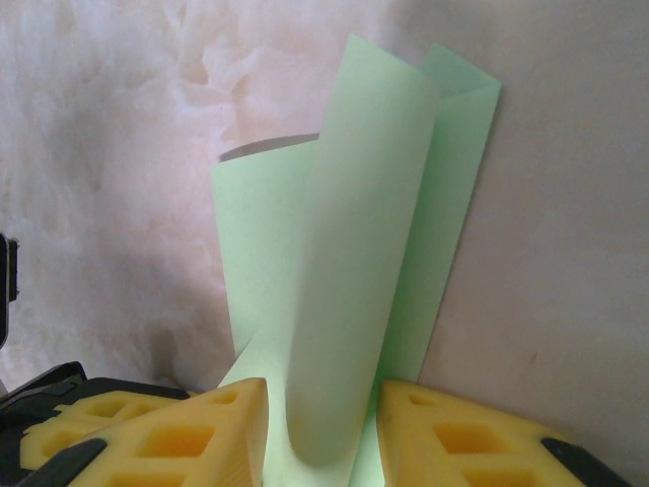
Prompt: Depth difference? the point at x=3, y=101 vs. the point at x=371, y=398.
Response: 5.8in

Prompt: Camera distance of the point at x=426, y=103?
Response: 2.8in

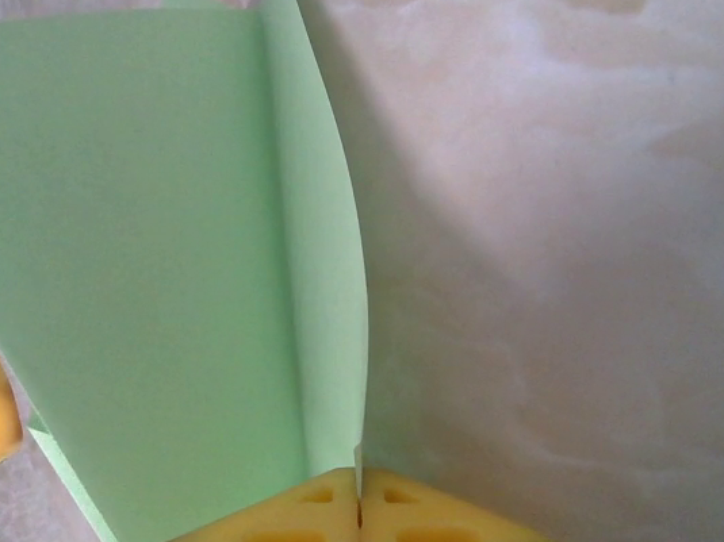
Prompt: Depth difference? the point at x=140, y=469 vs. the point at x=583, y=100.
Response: 1.5in

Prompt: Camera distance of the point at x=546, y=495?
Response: 3.2in

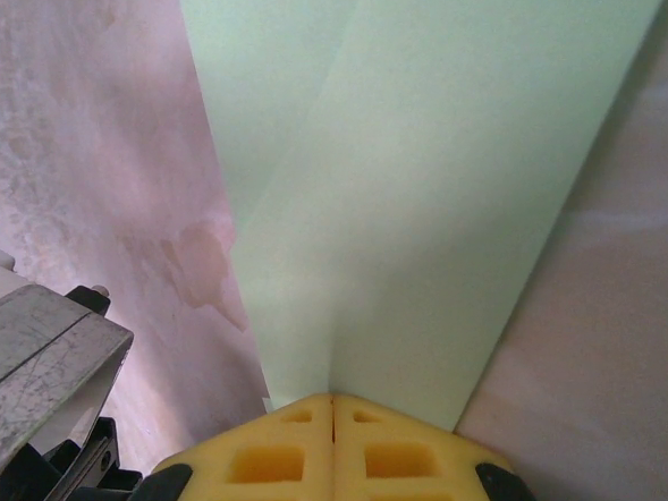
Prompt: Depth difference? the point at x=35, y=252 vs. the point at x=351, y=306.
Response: 9.0in

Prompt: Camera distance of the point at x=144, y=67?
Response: 4.7in

